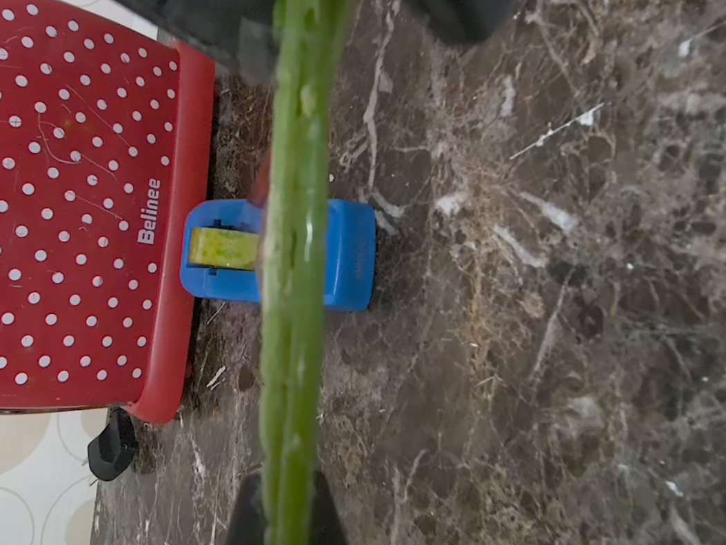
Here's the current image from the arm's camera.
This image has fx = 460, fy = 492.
**Question:** How far into the scene is the surface at (317, 343), counting from the camera (metres)? A rough figure will do. Just the number.
**Answer:** 0.07

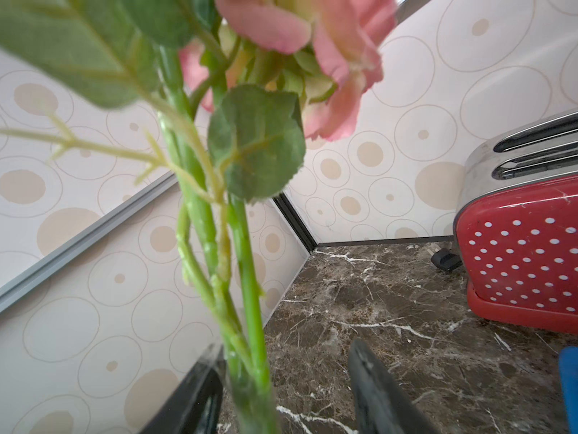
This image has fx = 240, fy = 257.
**Question:** How far into the scene is the surface at (141, 370), counting from the camera (metres)? A rough figure will do. Just the number.
**Answer:** 0.51

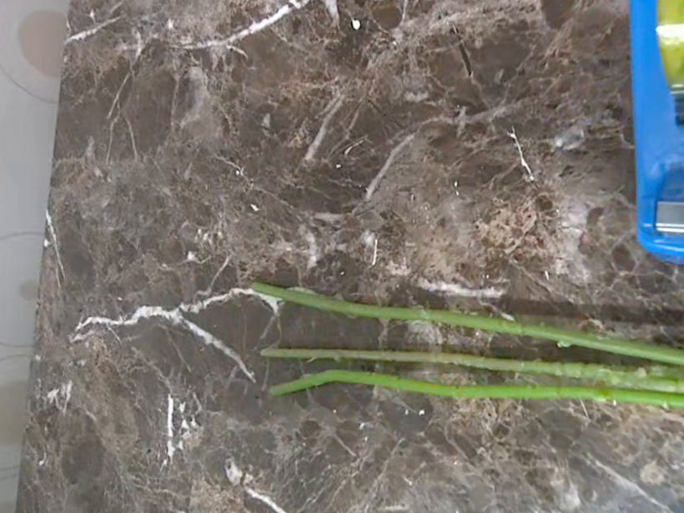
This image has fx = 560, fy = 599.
**Question:** How far into the scene is the surface at (95, 500), counting from the camera (metres)? A rough figure will do. Just the number.
**Answer:** 0.49

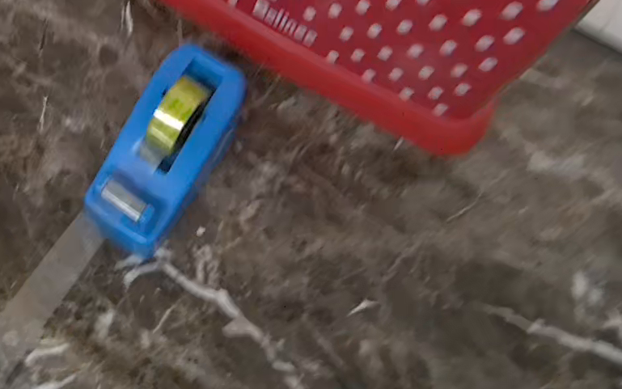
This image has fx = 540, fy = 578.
**Question:** How far into the scene is the surface at (27, 21), counting from the camera (metres)? A rough figure will do. Just the number.
**Answer:** 0.35

